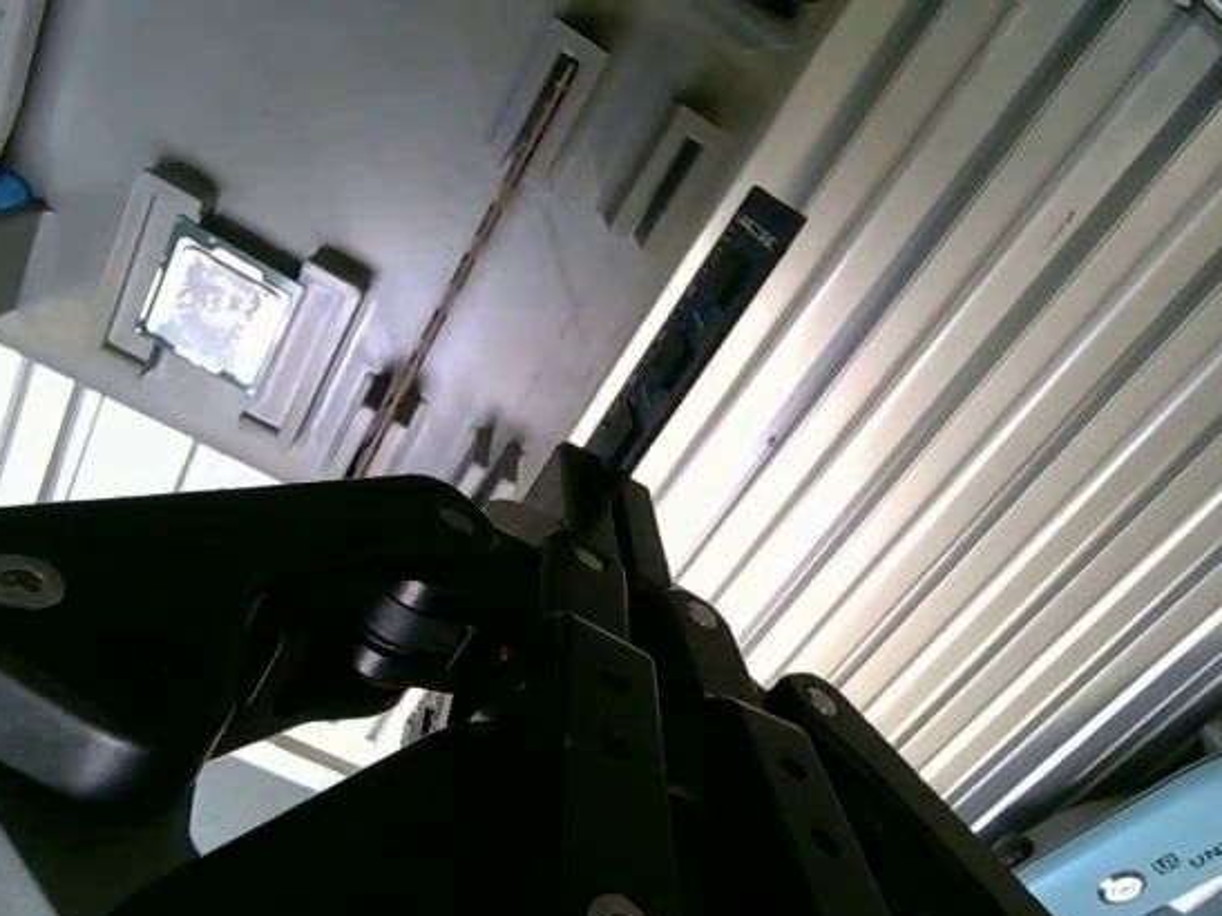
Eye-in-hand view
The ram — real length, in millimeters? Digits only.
50
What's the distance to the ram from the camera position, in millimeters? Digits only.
140
